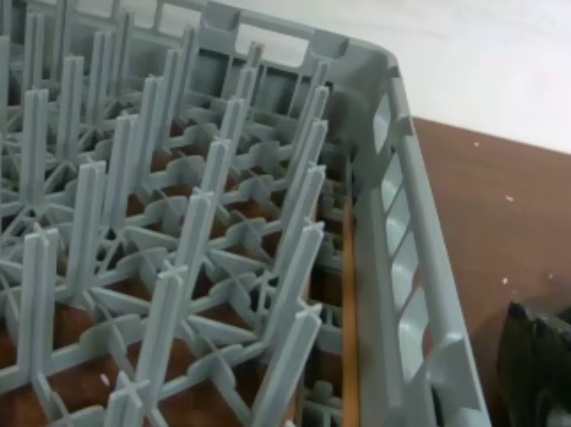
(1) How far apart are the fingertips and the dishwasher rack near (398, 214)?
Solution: 23.1 cm.
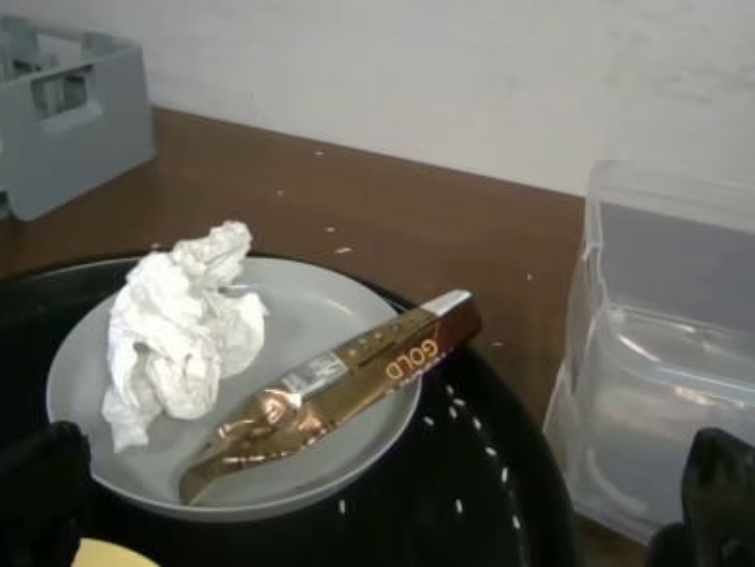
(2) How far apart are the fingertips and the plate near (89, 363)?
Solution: 27.8 cm.
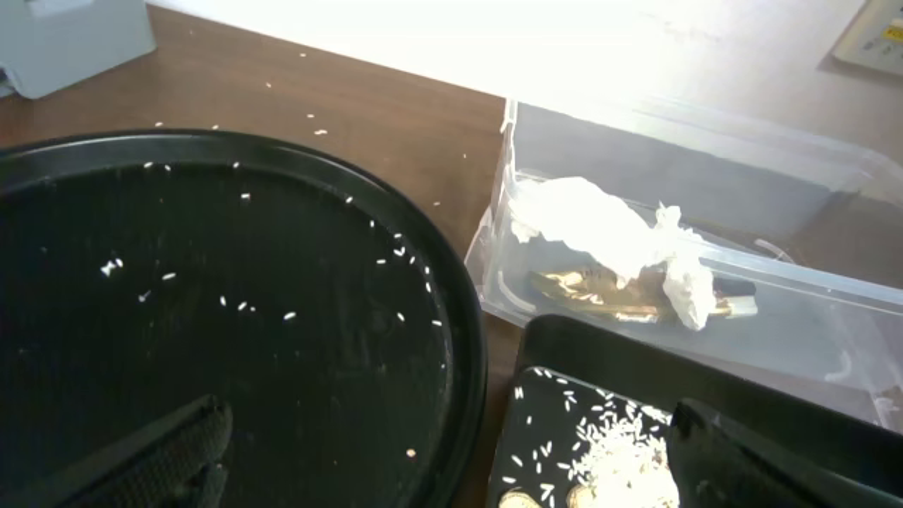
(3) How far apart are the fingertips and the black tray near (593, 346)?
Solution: 19.8 cm.
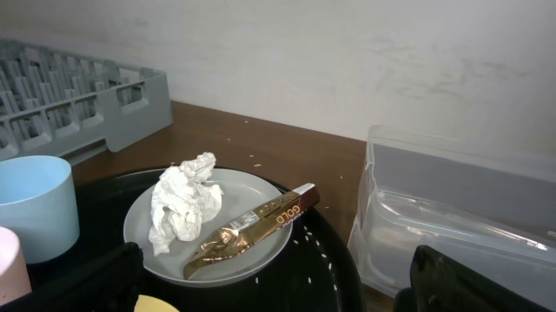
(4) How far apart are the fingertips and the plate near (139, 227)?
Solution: 26.8 cm.
